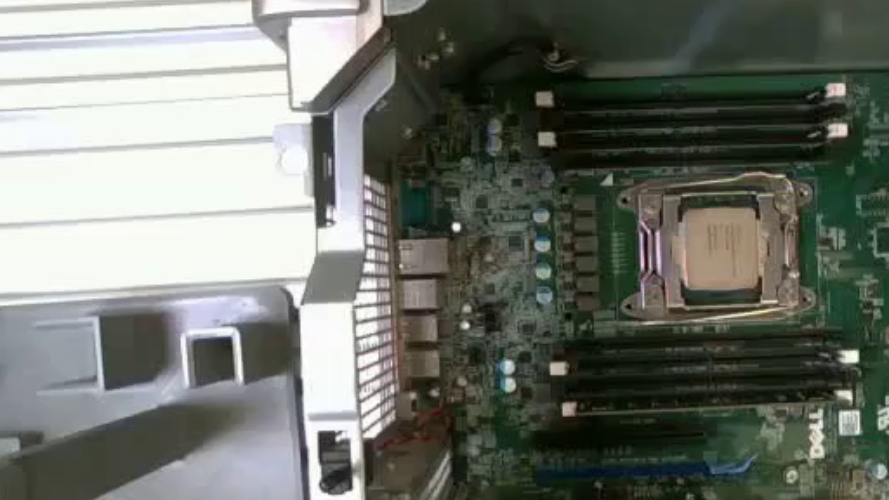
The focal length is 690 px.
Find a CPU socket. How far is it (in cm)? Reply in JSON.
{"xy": [717, 235], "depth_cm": 35.2}
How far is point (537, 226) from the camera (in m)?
0.358
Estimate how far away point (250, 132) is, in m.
0.379
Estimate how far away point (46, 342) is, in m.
0.373
